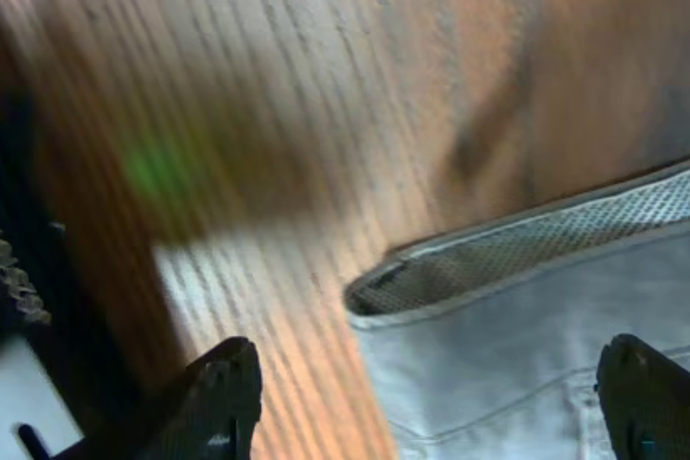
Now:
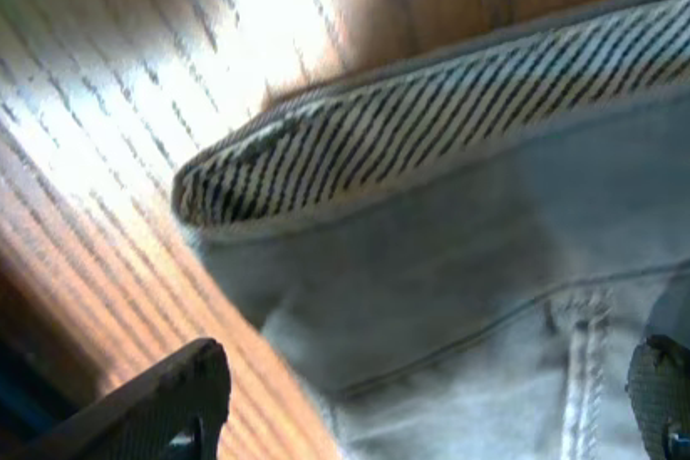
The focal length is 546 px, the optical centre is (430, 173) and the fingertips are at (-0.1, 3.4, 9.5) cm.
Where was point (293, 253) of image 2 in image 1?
[407, 340]
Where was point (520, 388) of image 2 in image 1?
[548, 453]
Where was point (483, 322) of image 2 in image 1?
[522, 393]
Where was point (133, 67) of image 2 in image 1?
[308, 228]
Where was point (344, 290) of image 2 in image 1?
[436, 366]
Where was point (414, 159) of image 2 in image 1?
[478, 285]
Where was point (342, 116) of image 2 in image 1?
[435, 259]
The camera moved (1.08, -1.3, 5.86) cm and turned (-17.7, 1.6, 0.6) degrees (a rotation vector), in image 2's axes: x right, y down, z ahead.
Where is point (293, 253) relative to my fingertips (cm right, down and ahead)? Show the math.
Same point in image 1: (407, 340)
Lens distortion: small
With the camera's turn undone = (407, 340) rotated by (17.7, -1.6, -0.6) degrees = (394, 167)
Parallax in x = 394 - 293 = 101 px
Pixels from centre = 394 - 430 = -36 px
Depth = (focal length * move right - pixels from centre * move ahead) / parallax = (546 * 1.08 - (-36) * 5.86) / 101 = (589.68 - (-210.96)) / 101 = 800.64 / 101 = 7.9 cm
Right of the camera = (x - centre x) * depth / focal length = (293 - 430) * 7.9 / 546 = -2.0 cm
Down from the camera = (y - centre y) * depth / focal length = (253 - 173) * 7.9 / 546 = 1.2 cm
Offset = (right, down, depth) - fingertips = (-2.0, 1.2, 7.9) - (-0.1, 3.4, 9.5) = (-1.9, -2.2, -1.6) cm
Between the fingers? no
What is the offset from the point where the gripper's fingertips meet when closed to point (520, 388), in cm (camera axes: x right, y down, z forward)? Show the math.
Same point in image 1: (548, 453)
Lens distortion: small
With the camera's turn undone = (548, 453) rotated by (17.7, -1.6, -0.6) degrees = (523, 262)
Parallax in y = 262 - 388 = -126 px
Pixels from centre = 262 - 173 = 89 px
Depth = (focal length * move down - pixels from centre * move ahead) / parallax = (546 * (-1.3) - 89 * 5.86) / (-126) = (-709.8 - 521.54) / (-126) = -1231.34 / (-126) = 9.8 cm
Right of the camera = (x - centre x) * depth / focal length = (520 - 430) * 9.8 / 546 = 1.6 cm
Down from the camera = (y - centre y) * depth / focal length = (388 - 173) * 9.8 / 546 = 3.9 cm
Offset = (right, down, depth) - fingertips = (1.6, 3.9, 9.8) - (-0.1, 3.4, 9.5) = (1.7, 0.5, 0.3) cm
Between the fingers? yes
